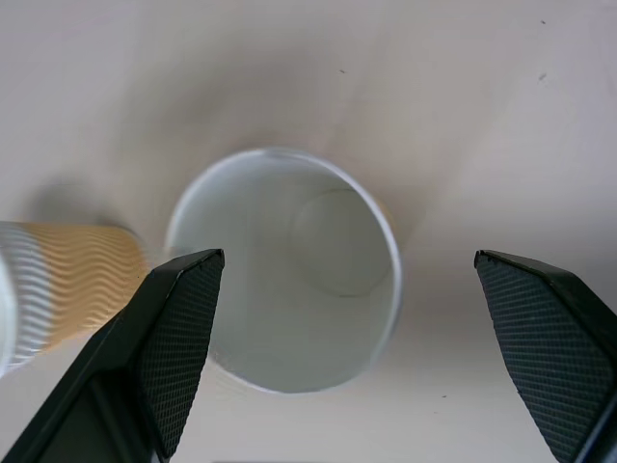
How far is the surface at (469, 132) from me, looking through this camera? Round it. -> Somewhere near 18 centimeters.
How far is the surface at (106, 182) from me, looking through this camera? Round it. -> Somewhere near 25 centimeters.
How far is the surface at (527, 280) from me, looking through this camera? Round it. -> Somewhere near 8 centimeters.
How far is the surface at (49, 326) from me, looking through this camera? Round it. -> Somewhere near 17 centimeters.
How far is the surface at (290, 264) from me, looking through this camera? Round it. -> Somewhere near 20 centimeters.
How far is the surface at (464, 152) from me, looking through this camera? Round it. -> Somewhere near 18 centimeters.
